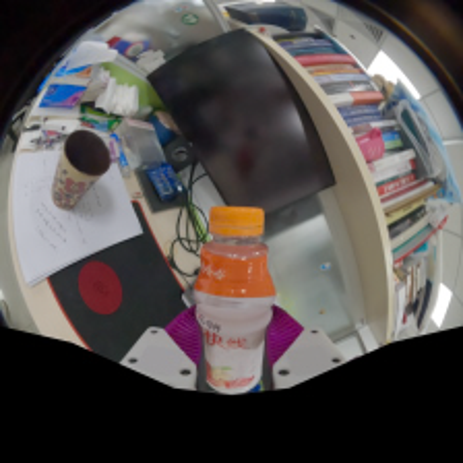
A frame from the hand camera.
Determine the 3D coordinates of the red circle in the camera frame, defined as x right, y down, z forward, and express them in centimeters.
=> (-19.5, 9.7, 24.6)
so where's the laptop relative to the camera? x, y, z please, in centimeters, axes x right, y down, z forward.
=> (3.0, -27.2, 38.9)
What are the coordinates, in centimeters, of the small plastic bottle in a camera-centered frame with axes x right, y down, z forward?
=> (0.2, 3.9, 9.5)
